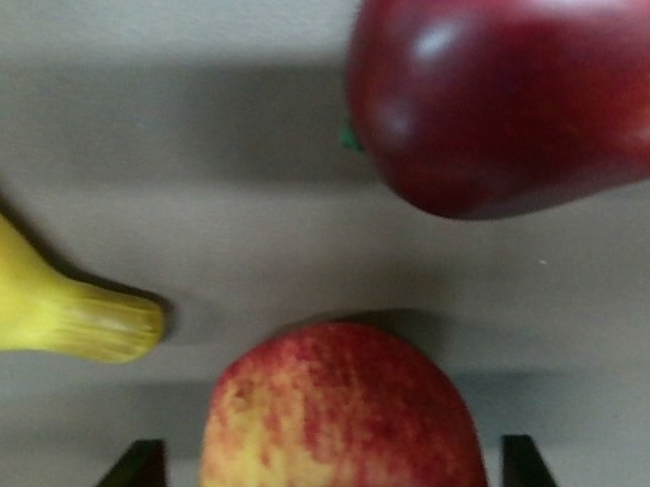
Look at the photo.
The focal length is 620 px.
1. If the gripper were to line up with the apple at pixel [623, 11], would it shift left or right? Answer in a sentence.
I'm going with right.
2. in gripper frame, up/down to the apple at pixel [623, 11]? Tell me briefly.
A correction of 9.8 centimetres up.
3. Tell me the distance between the camera and the apple at pixel [623, 11]. Tell me briefly.
Roughly 8.5 centimetres from the viewpoint.
